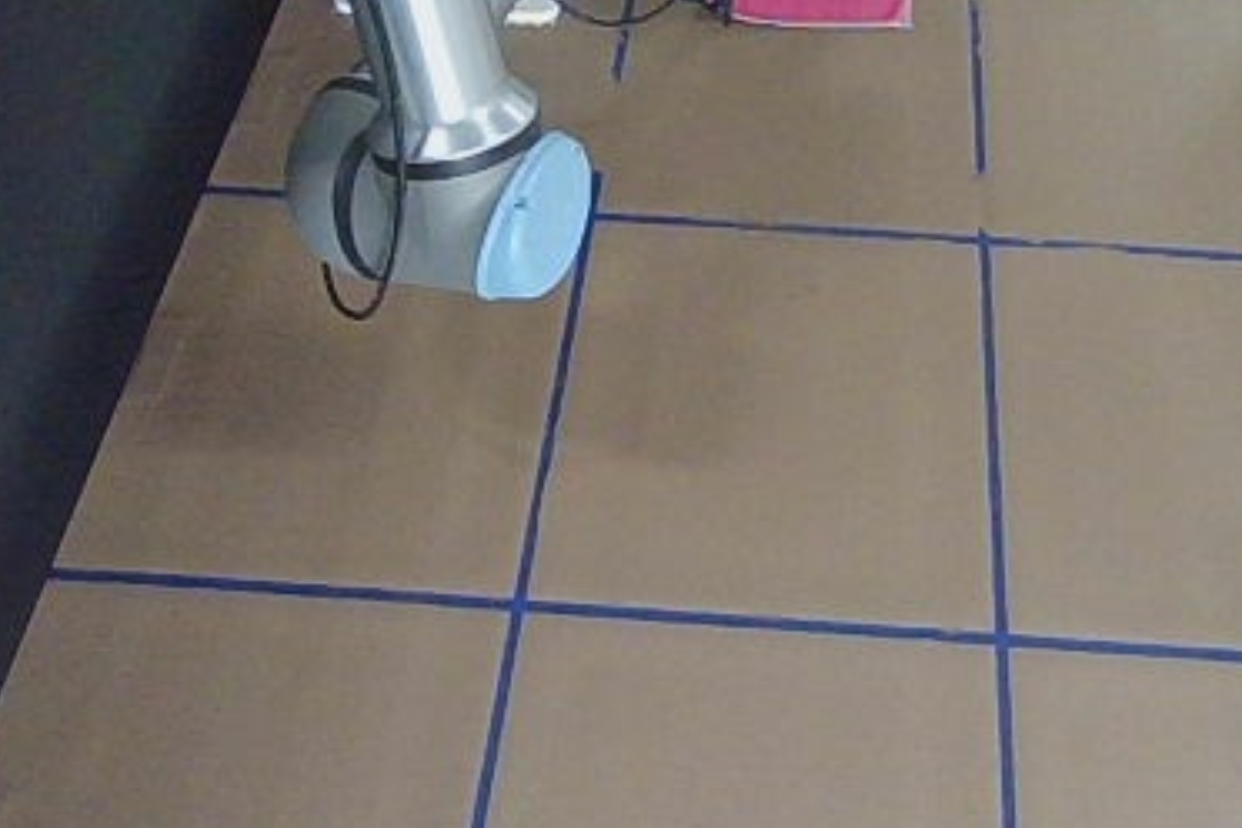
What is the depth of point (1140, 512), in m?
1.073
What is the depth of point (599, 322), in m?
1.187
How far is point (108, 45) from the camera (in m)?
1.227
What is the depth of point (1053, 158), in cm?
130.2
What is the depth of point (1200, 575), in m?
1.039
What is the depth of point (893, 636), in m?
1.008
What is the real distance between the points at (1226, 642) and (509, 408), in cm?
64.7
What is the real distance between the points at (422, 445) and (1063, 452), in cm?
57.5
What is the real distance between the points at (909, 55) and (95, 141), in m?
0.853
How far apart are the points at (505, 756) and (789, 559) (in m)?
0.274
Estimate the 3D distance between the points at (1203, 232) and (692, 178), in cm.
52.3
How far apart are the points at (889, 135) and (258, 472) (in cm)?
70.4
